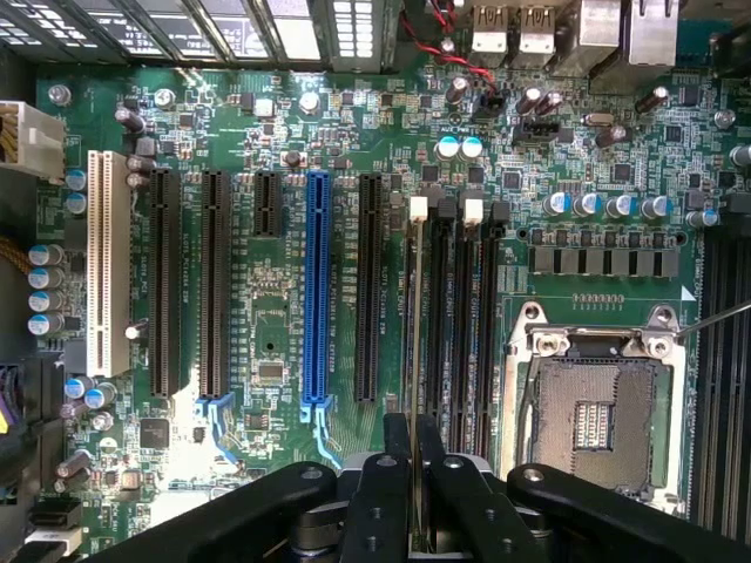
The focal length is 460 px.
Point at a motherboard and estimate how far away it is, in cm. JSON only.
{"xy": [353, 249], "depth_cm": 18.9}
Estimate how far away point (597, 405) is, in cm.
19.1
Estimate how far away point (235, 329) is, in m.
0.19
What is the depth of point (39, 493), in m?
0.19
